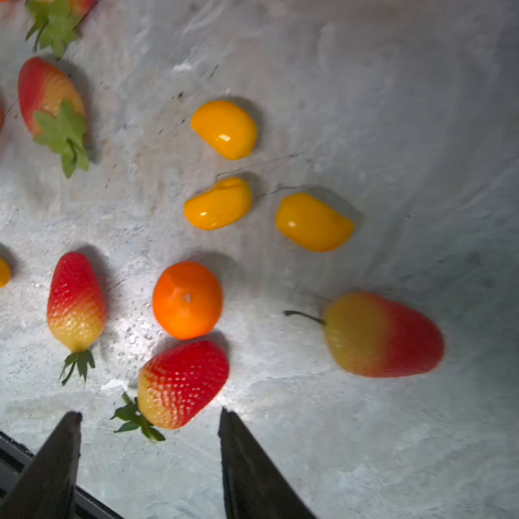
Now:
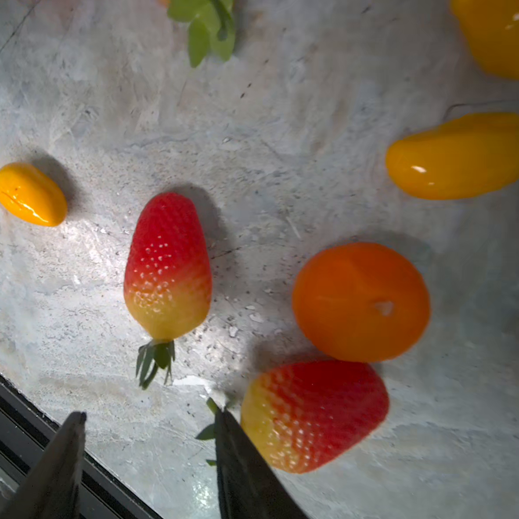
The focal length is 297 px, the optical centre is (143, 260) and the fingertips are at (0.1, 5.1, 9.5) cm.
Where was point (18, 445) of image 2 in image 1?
out of view
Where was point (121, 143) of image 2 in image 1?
[40, 225]
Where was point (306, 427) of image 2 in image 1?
[168, 389]
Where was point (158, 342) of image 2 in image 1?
[73, 352]
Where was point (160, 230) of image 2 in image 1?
[62, 276]
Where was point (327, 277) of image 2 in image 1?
[161, 287]
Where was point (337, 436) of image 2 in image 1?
[192, 392]
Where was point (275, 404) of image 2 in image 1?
[148, 378]
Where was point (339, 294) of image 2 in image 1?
[165, 295]
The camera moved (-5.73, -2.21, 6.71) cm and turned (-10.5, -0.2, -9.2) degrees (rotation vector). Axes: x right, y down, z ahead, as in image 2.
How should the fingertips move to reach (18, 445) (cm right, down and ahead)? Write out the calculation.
In image 1: out of view, so can't triangulate
Estimated depth ≈ 20.1 cm
Right of the camera ≈ -8.5 cm
Down from the camera ≈ 11.7 cm
From the fingertips = (right, down, depth) − fingertips = (-8.5, 11.7, 20.1) − (0.1, 5.1, 9.5) = (-8.6, 6.6, 10.6) cm
Between the fingers? no
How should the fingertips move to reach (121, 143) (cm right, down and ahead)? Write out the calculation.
In image 1: (40, 225)
Lens distortion: small
Corrected for the turn = (40, 225) rotated by (10.5, 0.2, 9.2) degrees = (48, 151)
Parallax in x = 48 − 121 = -73 px
Pixels from centre = 48 − 143 = -95 px
Depth = (focal length × move right − pixels from centre × move ahead) / parallax = (297 × (-5.73) − (-95) × 6.71) / (-73) = (-1701.81 − (-637.45)) / (-73) = -1064.36 / (-73) = 14.6 cm
Right of the camera ≈ -1.1 cm
Down from the camera ≈ -5.3 cm
From the fingertips = (right, down, depth) − fingertips = (-1.1, -5.3, 14.6) − (0.1, 5.1, 9.5) = (-1.2, -10.4, 5.1) cm
Between the fingers? no
